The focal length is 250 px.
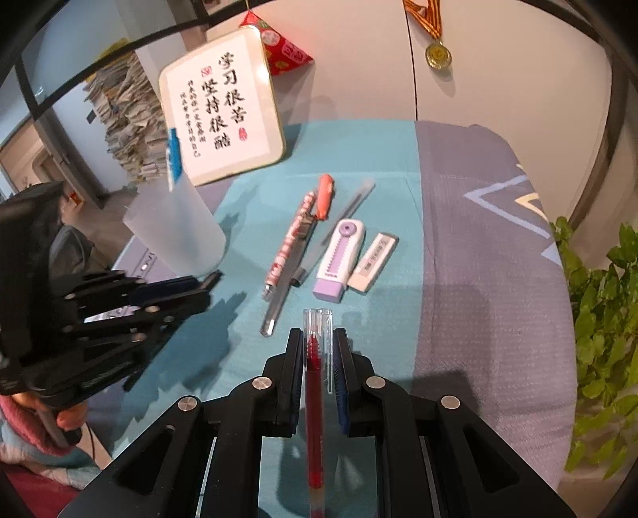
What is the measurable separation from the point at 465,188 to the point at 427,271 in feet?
0.41

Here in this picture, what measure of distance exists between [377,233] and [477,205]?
0.381 feet

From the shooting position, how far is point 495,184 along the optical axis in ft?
0.71

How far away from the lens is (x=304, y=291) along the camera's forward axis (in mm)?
199

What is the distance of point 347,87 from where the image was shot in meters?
0.47

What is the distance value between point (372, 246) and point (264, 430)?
0.16 meters

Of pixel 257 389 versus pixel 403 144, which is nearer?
pixel 257 389

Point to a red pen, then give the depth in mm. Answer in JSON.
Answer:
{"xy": [315, 383], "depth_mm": 104}

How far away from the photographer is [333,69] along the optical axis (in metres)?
0.43

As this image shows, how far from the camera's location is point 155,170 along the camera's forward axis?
1059 mm

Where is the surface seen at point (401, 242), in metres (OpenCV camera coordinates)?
(0.074, -0.026, 0.205)

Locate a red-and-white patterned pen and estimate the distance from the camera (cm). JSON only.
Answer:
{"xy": [288, 247], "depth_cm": 22.1}

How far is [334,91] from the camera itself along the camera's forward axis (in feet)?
1.59

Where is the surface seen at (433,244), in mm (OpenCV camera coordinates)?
(101, -24, 196)

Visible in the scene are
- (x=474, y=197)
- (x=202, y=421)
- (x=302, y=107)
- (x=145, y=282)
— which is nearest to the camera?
(x=202, y=421)

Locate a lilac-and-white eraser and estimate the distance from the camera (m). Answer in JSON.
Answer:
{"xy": [339, 255], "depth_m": 0.194}

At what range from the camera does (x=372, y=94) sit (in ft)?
1.51

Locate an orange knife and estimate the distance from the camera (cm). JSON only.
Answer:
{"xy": [325, 195], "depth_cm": 24.8}

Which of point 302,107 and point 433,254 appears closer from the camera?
point 433,254

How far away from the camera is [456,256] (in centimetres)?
18.4

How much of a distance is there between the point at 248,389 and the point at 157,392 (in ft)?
0.55
